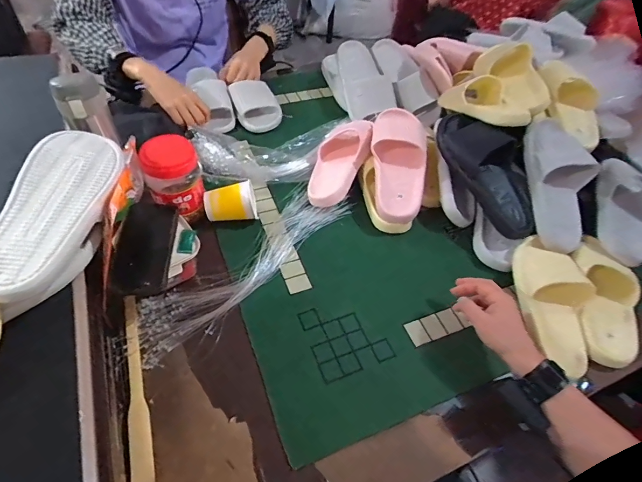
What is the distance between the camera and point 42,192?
1.490ft

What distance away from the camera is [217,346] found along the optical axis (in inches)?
21.61

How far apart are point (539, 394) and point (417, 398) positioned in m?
0.152

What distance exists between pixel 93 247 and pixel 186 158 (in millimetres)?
207

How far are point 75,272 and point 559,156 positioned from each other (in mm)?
776

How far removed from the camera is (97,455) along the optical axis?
37.9 cm

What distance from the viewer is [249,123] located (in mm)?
853

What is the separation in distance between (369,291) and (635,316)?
0.419 m

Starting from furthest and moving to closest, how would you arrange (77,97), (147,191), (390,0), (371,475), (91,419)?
1. (390,0)
2. (147,191)
3. (77,97)
4. (371,475)
5. (91,419)

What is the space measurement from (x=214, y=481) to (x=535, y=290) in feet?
1.812

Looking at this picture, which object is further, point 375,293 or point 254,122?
point 254,122

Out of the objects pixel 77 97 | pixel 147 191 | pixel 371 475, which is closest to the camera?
pixel 371 475

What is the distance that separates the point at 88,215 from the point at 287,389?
1.123ft

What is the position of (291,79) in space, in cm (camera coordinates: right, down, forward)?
(-7.8, -42.1, 97.8)

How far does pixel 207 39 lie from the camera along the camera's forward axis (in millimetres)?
1016

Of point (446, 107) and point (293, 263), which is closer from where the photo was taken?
point (293, 263)

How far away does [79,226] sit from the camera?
0.445 metres

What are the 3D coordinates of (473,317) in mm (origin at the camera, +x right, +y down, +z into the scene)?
(214, 108, 527)

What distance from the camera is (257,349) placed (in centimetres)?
55.1

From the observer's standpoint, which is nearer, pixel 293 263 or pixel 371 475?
pixel 371 475

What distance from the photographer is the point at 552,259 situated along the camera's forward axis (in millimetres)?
640

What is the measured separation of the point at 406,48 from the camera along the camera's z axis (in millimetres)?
959

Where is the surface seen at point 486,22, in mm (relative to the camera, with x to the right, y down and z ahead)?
(544, -718, 1235)
